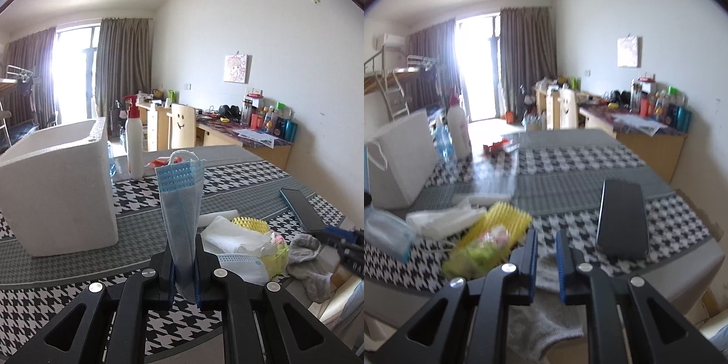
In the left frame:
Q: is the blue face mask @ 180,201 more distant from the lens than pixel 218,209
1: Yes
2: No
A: 2
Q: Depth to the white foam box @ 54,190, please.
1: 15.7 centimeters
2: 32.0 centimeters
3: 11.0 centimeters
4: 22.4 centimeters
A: 1
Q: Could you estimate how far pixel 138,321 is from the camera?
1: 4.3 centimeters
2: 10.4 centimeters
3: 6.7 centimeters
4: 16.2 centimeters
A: 1
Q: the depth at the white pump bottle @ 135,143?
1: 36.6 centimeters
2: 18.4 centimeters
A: 1
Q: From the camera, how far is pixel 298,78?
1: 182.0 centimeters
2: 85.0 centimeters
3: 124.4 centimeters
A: 2
